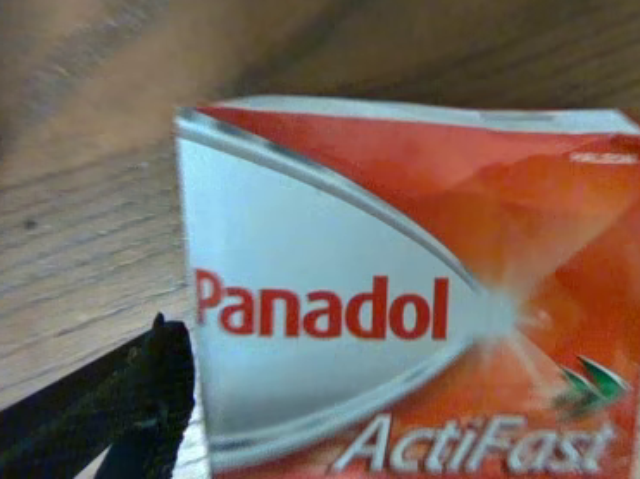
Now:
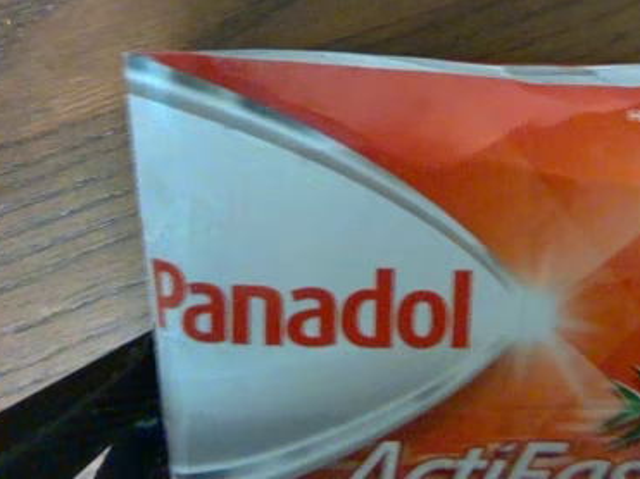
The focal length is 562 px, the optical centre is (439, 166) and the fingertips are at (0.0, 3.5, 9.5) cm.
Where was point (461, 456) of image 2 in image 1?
[440, 426]
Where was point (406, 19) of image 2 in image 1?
[401, 69]
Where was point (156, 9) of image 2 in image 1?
[191, 60]
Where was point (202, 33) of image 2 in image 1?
[232, 80]
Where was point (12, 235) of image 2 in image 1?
[58, 251]
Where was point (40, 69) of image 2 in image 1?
[89, 110]
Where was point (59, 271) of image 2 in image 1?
[97, 282]
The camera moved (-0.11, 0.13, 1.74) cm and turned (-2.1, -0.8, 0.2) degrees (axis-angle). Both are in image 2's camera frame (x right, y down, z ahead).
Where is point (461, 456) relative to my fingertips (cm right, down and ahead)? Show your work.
Match in image 1: (440, 426)
Lens distortion: small
Corrected for the turn = (440, 426) rotated by (2.1, 0.8, -0.2) degrees = (449, 401)
Disparity in y = 401 - 456 = -55 px
Pixels from centre = 401 - 166 = 235 px
Depth = (focal length * move down - pixels from centre * move ahead) / disparity = (562 * 0.13 - 235 * 1.74) / (-55) = (73.06 - 408.9) / (-55) = -335.84 / (-55) = 6.1 cm
Right of the camera = (x - centre x) * depth / focal length = (461 - 439) * 6.1 / 562 = 0.2 cm
Down from the camera = (y - centre y) * depth / focal length = (456 - 166) * 6.1 / 562 = 3.1 cm
From the fingertips = (right, down, depth) - fingertips = (0.2, 3.1, 6.1) - (0.0, 3.5, 9.5) = (0.2, -0.4, -3.4) cm
Would closing now pinch that exact spot? maybe
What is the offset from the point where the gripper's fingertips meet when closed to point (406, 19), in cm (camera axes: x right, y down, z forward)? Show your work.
Match in image 1: (401, 69)
Lens distortion: small
Corrected for the turn = (401, 69) rotated by (2.1, 0.8, -0.2) degrees = (408, 48)
Disparity in y = 48 - 19 = 29 px
Pixels from centre = 48 - 166 = -118 px
Depth = (focal length * move down - pixels from centre * move ahead) / disparity = (562 * 0.13 - (-118) * 1.74) / 29 = (73.06 - (-205.32)) / 29 = 278.38 / 29 = 9.6 cm
Right of the camera = (x - centre x) * depth / focal length = (406 - 439) * 9.6 / 562 = -0.6 cm
Down from the camera = (y - centre y) * depth / focal length = (19 - 166) * 9.6 / 562 = -2.5 cm
From the fingertips = (right, down, depth) - fingertips = (-0.6, -2.5, 9.6) - (0.0, 3.5, 9.5) = (-0.6, -6.0, 0.1) cm
Would closing now pinch that exact spot? no
